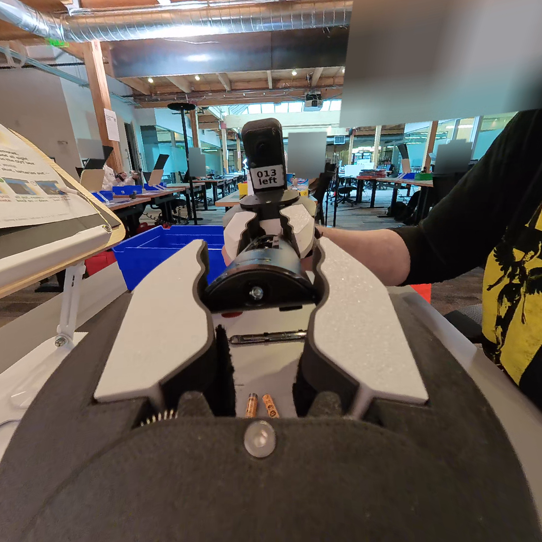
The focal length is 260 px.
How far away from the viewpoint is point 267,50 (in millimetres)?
3577

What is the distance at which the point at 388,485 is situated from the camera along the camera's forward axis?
0.05 meters

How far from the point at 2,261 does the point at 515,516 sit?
12.07 inches

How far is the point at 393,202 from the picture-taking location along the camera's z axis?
188.35 inches

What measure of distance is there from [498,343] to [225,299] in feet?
1.33

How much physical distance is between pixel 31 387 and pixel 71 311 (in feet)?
0.31

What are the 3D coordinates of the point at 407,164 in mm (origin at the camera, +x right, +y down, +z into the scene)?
(2145, -1701, 4139)

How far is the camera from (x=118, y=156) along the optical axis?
3.99 metres

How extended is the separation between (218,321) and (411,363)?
40.1cm

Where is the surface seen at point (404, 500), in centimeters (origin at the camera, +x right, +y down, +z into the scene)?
(2.1, 3.7, 4.4)

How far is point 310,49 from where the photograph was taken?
3.55 metres

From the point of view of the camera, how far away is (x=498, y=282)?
350 millimetres

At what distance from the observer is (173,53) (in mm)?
3640

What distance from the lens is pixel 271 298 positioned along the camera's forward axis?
0.334 feet

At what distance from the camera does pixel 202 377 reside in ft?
0.24

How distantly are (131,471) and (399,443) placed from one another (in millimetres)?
49

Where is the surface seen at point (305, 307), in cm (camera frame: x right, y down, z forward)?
(6.2, 6.6, 48.2)

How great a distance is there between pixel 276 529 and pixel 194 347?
0.138 ft
